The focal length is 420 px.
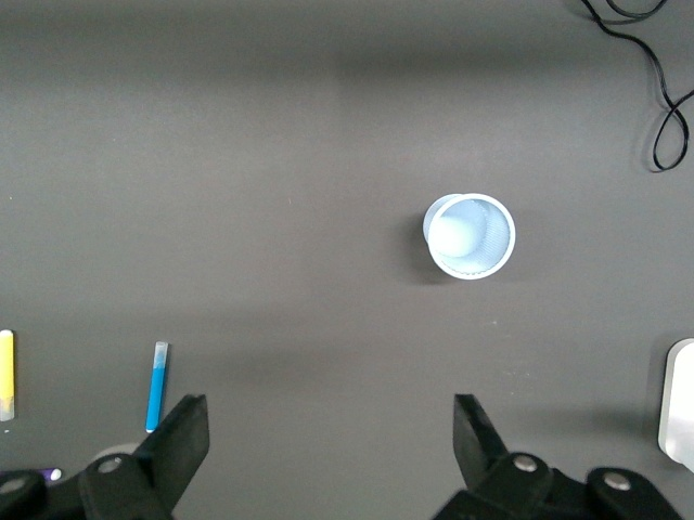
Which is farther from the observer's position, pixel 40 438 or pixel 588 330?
pixel 40 438

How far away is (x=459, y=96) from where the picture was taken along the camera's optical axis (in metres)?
0.51

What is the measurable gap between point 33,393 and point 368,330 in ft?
1.60

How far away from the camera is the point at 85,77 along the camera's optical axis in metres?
0.52

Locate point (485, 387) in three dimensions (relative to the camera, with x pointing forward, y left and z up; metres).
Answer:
(0.561, -0.182, -0.169)

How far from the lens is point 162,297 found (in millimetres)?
562

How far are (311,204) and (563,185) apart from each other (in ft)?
1.03

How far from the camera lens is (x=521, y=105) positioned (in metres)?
0.51

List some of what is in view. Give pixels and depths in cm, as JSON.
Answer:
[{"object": "blue cup", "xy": [468, 237], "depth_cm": 52.1}, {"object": "blue marker", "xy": [157, 386], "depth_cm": 57.7}]

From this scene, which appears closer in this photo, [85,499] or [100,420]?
[85,499]

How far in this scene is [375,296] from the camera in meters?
0.55

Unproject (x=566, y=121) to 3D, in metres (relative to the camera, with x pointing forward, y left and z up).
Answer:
(0.505, -0.263, 0.170)

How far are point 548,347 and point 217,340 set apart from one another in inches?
17.35

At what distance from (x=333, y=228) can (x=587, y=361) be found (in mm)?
377

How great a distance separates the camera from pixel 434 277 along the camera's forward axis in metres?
0.54

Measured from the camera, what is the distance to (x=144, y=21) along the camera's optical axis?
1.674 feet

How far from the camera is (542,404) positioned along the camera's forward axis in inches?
22.07

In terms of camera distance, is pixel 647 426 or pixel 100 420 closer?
pixel 647 426
